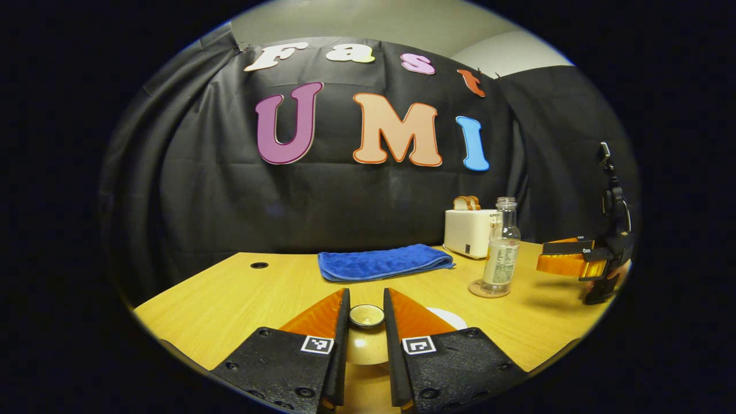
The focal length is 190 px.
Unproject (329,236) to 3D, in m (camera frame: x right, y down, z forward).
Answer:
(-0.141, 0.109, 0.670)

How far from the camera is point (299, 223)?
647 mm

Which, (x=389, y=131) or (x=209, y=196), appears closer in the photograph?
(x=209, y=196)

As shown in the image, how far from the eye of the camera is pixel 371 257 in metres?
0.513

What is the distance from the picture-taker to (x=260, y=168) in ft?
1.895

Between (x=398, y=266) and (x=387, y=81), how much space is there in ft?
2.761

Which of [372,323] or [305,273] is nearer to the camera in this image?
[372,323]

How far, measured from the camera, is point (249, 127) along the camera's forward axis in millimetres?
534

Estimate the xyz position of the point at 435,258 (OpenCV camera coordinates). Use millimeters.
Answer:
(186, 150, 464)

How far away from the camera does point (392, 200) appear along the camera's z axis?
0.676 meters

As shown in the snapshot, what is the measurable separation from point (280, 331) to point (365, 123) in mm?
700

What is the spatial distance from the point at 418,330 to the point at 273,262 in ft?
1.876

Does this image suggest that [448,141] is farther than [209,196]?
Yes

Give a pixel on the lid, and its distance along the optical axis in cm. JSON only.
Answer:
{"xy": [366, 315], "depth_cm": 11.1}

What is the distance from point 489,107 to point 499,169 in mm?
403

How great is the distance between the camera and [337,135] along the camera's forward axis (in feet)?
2.001

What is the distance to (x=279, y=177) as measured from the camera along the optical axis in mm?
603

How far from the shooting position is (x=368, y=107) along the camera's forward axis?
605 mm
